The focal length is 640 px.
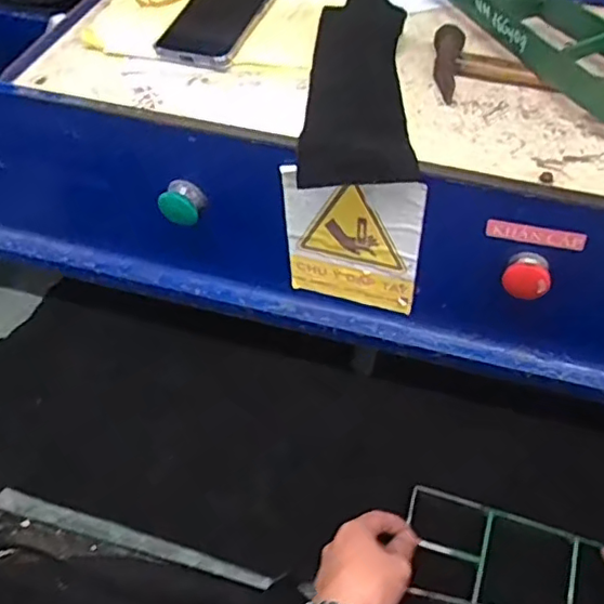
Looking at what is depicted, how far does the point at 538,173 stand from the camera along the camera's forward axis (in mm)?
517

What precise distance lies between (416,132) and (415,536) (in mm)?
370

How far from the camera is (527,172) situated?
523mm

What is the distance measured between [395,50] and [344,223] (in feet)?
0.634

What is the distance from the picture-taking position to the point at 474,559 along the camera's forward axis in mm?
579

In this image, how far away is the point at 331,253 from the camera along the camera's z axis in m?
0.623

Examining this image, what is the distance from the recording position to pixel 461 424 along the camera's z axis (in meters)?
0.747

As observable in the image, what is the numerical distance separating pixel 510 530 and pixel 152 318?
0.483 m

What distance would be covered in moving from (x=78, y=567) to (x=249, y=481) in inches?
7.58

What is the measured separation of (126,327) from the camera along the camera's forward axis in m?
0.802

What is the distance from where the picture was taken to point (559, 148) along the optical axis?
0.540 metres

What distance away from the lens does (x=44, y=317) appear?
837mm

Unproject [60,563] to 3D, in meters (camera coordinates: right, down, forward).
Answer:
(-0.245, 0.269, 0.663)

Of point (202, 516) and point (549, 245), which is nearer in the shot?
point (549, 245)

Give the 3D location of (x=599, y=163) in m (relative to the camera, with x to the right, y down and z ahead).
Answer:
(0.250, -0.115, 0.526)

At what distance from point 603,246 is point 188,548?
484mm

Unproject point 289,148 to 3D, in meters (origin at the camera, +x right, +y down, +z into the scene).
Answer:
(-0.008, -0.126, 0.547)

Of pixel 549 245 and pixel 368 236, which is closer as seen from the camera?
pixel 549 245

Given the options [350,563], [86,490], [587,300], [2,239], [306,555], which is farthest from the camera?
[2,239]

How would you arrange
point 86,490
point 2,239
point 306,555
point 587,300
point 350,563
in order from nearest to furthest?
point 350,563 → point 587,300 → point 306,555 → point 86,490 → point 2,239

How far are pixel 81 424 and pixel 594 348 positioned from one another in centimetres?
55.6

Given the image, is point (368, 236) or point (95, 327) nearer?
point (368, 236)

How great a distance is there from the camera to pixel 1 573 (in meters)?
0.656
